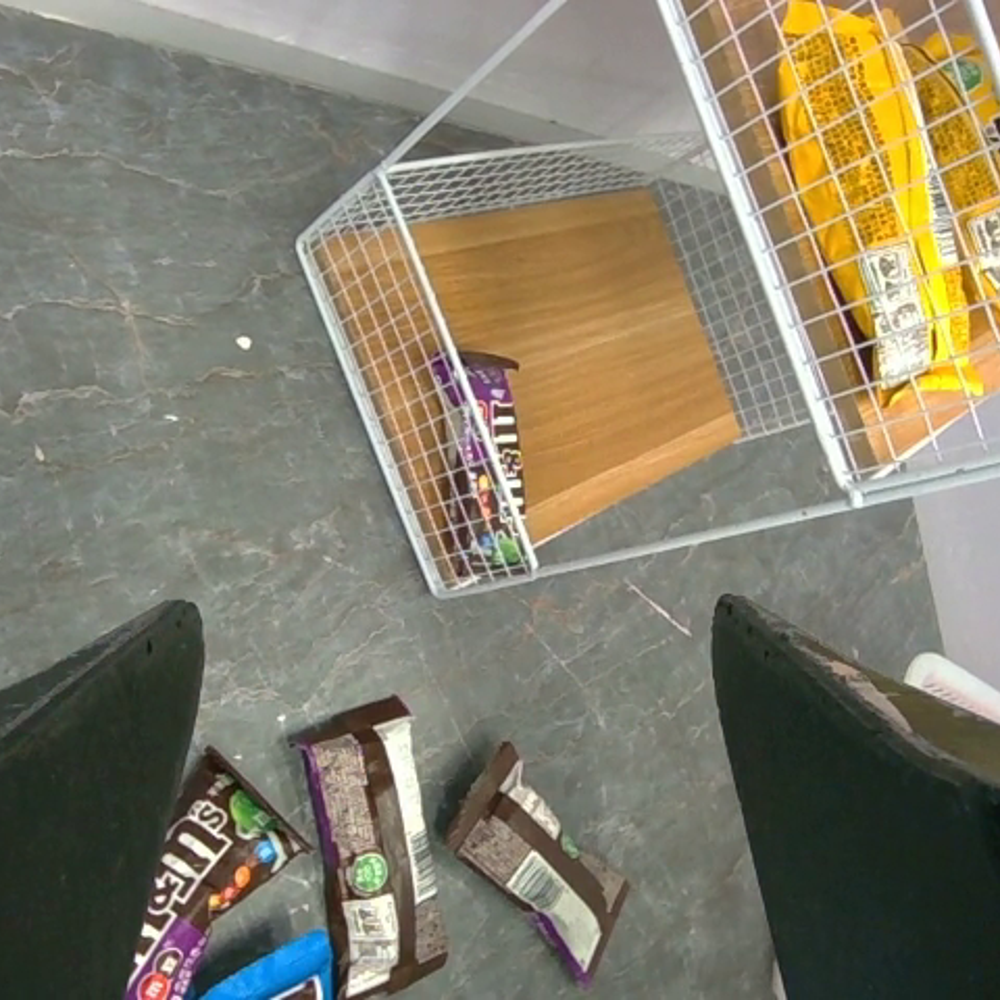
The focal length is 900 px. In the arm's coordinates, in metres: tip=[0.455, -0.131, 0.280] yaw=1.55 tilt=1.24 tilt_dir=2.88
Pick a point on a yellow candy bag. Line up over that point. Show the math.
Yellow candy bag: pixel (851, 119)
Spot straight below the gripper: (66, 701)
Offset right in the image: about 0.145 m
Offset up in the image: about 0.163 m
Image right, in the arm's axes = (cos(yaw), sin(yaw)) = (cos(1.55), sin(1.55)) = (0.021, 1.000)
Image up, in the arm's axes = (-sin(yaw), cos(yaw)) = (-1.000, 0.021)
Move = offset right * image right + offset up * image up = 0.145 * (0.021, 1.000) + 0.163 * (-1.000, 0.021) = (-0.160, 0.148) m
New position = tip + move = (0.455, -0.131) + (-0.160, 0.148) = (0.295, 0.017) m
Distance to move = sqrt((-0.160)^2 + 0.148^2) = 0.218 m
Lined up to begin with (within 0.02 m)? 0.218 >= 0.02, so no
